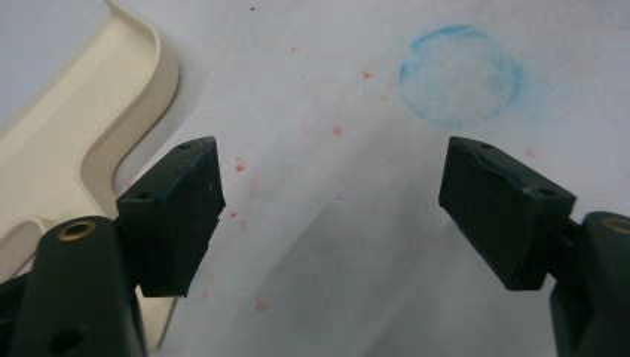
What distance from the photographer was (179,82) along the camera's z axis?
0.174 meters

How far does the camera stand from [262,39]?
16.9 cm

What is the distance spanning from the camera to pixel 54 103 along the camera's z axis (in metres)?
0.196

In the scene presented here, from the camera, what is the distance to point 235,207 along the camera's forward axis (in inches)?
5.38

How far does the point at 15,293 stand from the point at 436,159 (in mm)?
122

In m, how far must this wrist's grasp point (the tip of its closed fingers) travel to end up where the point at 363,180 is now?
0.023

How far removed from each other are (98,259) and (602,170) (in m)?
0.143

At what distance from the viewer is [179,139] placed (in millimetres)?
159

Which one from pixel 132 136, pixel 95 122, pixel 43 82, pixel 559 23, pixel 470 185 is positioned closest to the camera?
pixel 470 185

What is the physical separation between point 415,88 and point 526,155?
0.160 ft

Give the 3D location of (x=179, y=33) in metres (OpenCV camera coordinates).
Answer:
(-0.081, -0.086, 0.190)

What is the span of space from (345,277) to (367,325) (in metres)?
0.017

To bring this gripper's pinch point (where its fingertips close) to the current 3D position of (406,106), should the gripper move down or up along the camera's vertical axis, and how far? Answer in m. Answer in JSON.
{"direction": "up", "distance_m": 0.025}

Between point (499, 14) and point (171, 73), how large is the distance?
15.5cm

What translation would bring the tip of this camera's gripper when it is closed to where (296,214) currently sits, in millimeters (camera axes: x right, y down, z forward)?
(-12, 19, 20)

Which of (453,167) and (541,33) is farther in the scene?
(541,33)

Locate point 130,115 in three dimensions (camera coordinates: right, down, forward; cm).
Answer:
(-8.7, -3.0, 15.1)

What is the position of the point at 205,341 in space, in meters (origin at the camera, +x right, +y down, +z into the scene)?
(-0.041, 0.060, 0.119)

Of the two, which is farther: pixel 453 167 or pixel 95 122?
pixel 95 122

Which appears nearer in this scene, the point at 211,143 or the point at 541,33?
the point at 211,143

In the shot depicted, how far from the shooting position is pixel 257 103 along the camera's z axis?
0.154m

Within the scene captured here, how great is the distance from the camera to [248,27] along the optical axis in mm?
175

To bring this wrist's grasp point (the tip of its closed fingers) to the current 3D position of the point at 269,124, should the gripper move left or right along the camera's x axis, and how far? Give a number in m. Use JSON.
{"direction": "left", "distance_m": 0.026}

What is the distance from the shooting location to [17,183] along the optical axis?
0.179 meters

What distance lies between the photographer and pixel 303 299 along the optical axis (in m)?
0.115

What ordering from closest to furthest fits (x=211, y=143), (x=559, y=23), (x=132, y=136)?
(x=211, y=143)
(x=559, y=23)
(x=132, y=136)

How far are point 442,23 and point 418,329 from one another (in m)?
0.125
